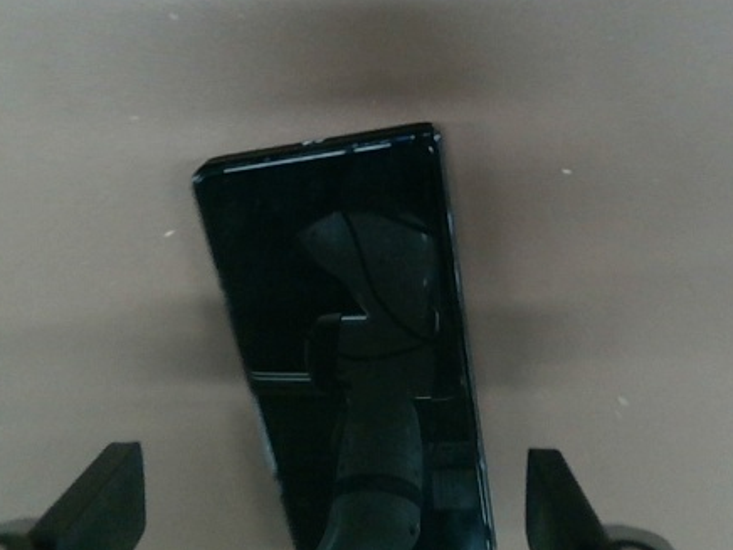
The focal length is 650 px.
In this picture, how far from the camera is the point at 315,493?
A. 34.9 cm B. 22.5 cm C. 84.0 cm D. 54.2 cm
B. 22.5 cm
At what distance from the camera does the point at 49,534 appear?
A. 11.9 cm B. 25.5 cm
A. 11.9 cm
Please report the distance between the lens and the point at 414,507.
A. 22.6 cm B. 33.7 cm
A. 22.6 cm
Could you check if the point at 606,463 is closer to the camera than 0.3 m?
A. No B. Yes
B. Yes
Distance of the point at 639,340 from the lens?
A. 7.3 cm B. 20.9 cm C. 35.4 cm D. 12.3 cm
B. 20.9 cm
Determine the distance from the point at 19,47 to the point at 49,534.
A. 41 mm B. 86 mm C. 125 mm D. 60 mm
C. 125 mm
